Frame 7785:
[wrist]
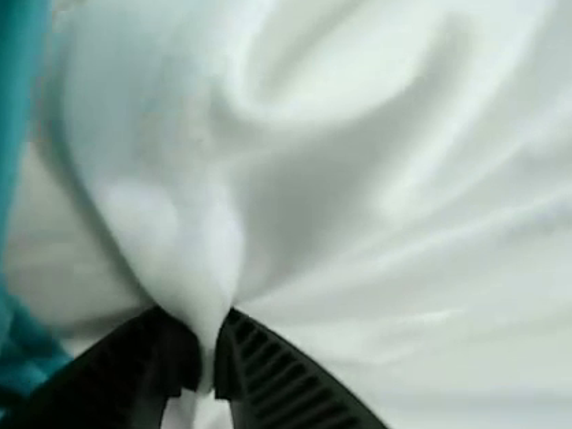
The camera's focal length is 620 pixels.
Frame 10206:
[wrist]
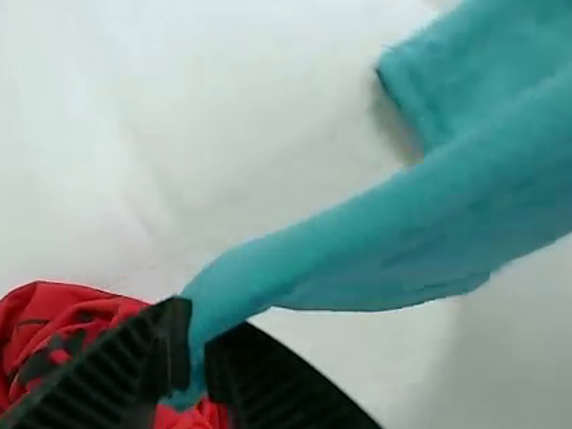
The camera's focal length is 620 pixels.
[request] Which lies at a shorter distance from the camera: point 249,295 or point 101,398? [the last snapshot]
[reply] point 101,398
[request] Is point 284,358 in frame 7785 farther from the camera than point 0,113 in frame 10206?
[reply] no
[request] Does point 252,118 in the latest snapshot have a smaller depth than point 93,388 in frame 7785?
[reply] no
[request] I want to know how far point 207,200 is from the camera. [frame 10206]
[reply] 33.8 centimeters
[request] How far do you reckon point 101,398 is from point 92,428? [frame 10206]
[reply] 0.7 centimeters
